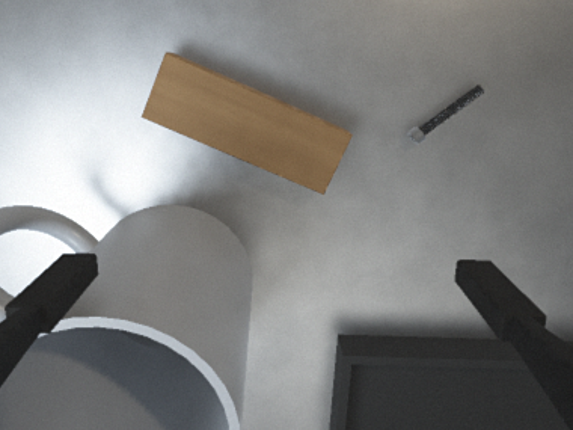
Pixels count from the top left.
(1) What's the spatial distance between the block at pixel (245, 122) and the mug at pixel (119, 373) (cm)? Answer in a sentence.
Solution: Going straight from the block at pixel (245, 122) to the mug at pixel (119, 373) covers 12.6 centimetres.
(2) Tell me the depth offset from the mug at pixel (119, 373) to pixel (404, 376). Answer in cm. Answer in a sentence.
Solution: The camera's distance to pixel (404, 376) is greater than its distance to the mug at pixel (119, 373) by 3.6 centimetres.
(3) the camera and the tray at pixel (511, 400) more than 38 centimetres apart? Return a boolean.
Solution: false
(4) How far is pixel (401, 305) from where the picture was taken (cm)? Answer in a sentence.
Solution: The camera sees pixel (401, 305) at a depth of 23.3 centimetres.
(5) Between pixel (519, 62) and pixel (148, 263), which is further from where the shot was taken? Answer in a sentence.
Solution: In terms of distance to the camera, between pixel (148, 263) and pixel (519, 62) the larger belongs to pixel (519, 62).
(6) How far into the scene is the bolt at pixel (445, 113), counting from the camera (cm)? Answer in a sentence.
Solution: The distance from the camera to the bolt at pixel (445, 113) is 19.5 centimetres.
